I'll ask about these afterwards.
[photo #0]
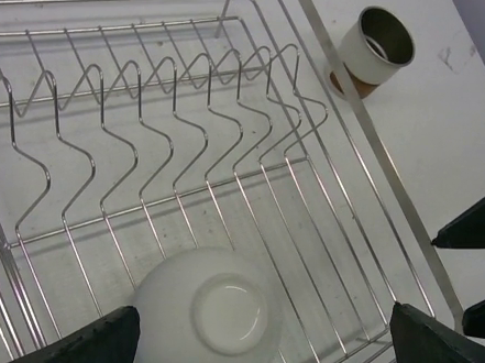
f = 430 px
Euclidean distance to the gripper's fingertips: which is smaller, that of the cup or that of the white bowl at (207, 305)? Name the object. The white bowl
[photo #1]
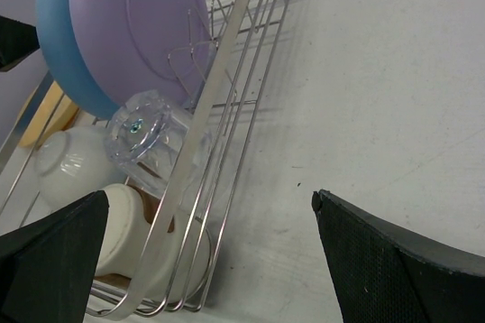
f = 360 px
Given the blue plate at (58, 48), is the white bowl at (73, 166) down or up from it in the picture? Down
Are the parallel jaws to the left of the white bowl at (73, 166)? No
